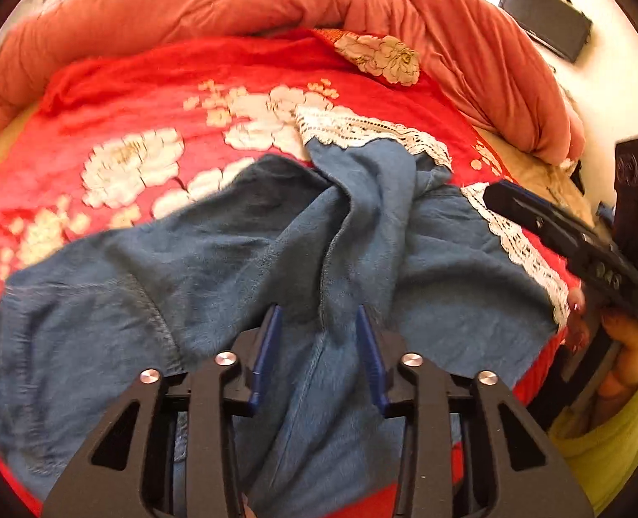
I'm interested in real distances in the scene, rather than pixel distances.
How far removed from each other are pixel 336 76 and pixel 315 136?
23.4 cm

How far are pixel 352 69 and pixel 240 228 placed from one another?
0.401 metres

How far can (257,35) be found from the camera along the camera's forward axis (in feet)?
1.083

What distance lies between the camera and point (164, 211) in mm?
161

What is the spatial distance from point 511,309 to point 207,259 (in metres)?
0.221

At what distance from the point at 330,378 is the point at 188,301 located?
0.080 metres

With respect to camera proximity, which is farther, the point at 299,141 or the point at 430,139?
the point at 430,139

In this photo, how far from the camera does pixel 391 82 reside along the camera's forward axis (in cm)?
36.1

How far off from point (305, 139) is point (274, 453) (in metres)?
0.233

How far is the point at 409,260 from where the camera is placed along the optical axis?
0.527ft

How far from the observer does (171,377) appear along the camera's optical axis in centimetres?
7.1

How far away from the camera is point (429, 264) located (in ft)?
0.528

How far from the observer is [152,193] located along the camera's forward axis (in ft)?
0.547

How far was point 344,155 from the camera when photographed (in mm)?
216

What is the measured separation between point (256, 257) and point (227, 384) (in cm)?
7.6

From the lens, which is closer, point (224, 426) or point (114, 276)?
point (224, 426)

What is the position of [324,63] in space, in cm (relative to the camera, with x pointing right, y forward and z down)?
(1.0, 35.7, -34.2)

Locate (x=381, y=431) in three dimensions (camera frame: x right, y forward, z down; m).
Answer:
(0.030, 0.103, 0.084)

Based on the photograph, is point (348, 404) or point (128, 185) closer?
point (348, 404)

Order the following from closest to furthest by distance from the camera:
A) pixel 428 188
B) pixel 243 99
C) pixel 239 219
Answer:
1. pixel 239 219
2. pixel 428 188
3. pixel 243 99

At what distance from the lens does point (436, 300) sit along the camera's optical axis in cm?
15.4

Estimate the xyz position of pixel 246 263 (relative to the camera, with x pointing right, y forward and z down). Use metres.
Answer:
(-0.039, 0.133, 0.002)

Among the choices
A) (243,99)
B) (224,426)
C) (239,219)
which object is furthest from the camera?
(243,99)
